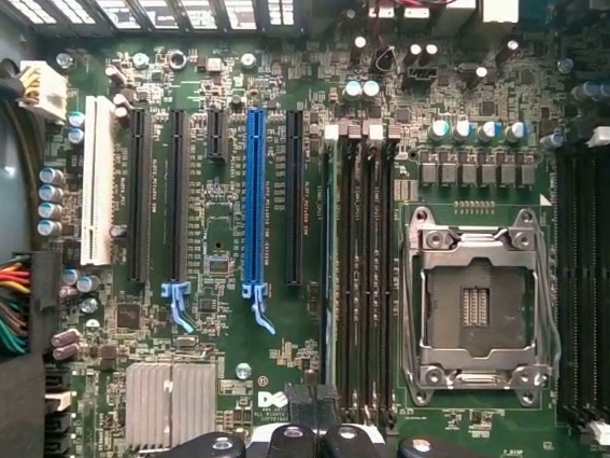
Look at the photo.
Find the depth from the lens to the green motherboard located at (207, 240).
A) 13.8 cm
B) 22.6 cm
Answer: B)
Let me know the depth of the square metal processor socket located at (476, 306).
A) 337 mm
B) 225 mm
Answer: B)
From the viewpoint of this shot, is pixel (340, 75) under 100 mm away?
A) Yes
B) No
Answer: B)
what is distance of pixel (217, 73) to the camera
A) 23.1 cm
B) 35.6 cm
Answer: A)
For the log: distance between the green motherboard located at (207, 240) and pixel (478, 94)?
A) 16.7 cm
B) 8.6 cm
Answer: A)
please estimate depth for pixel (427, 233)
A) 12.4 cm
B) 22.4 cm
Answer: B)
